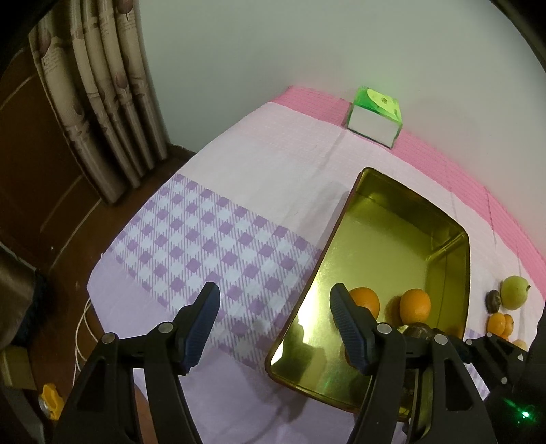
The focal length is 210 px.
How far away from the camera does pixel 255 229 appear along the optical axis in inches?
8.76

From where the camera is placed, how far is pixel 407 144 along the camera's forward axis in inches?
13.63

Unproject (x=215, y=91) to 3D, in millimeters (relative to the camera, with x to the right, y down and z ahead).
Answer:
(-190, -457, 560)

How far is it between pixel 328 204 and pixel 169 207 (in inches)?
7.58

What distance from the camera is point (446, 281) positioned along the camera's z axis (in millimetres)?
199

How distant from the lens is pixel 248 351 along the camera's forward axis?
0.162 metres

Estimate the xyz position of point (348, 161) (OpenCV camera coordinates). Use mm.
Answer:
(113, -105, 292)

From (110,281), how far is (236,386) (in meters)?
0.172

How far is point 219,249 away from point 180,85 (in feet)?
2.430

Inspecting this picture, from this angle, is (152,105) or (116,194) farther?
(116,194)

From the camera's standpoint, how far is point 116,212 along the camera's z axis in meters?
0.818

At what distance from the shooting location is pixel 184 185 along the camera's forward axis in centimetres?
24.6

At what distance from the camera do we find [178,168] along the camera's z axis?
96.0 cm

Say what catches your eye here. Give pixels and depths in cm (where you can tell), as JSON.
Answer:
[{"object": "tray", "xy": [386, 246], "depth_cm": 22.2}, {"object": "curtain", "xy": [102, 102]}, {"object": "purple checked cloth", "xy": [205, 239], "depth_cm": 21.3}]

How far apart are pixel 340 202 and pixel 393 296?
0.130 meters

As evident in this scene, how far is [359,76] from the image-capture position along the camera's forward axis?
34.1cm

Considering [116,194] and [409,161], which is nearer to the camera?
[409,161]

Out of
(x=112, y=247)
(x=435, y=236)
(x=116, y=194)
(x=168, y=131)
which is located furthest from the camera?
(x=168, y=131)
